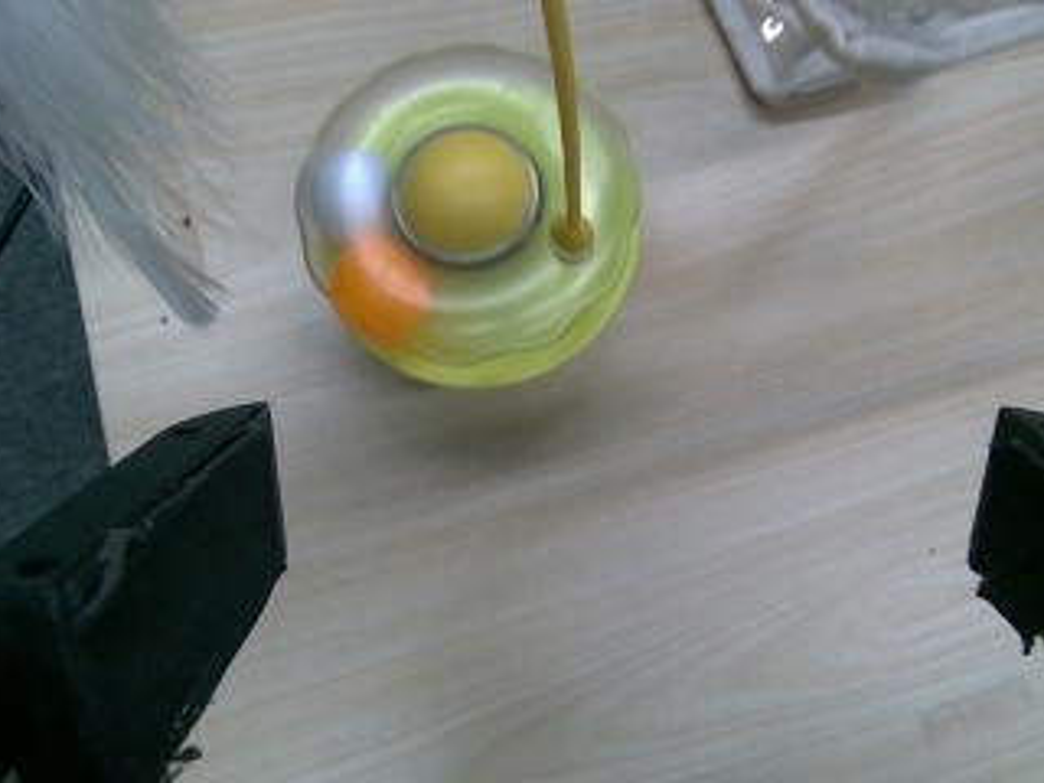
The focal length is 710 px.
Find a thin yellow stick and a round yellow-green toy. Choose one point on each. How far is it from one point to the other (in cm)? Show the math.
Thin yellow stick: at (562, 112), depth ≈ 15.1 cm
Round yellow-green toy: at (474, 223), depth ≈ 17.1 cm
Offset across the image ≈ 2.9 cm
Depth offset = 17.1 - 15.1 = 2.0 cm
Total distance = √(offset across the image² + depth offset²) = √(2.9² + 2.0²) = 3.5 cm
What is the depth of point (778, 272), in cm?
24.3
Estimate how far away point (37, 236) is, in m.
0.86
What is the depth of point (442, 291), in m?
0.17
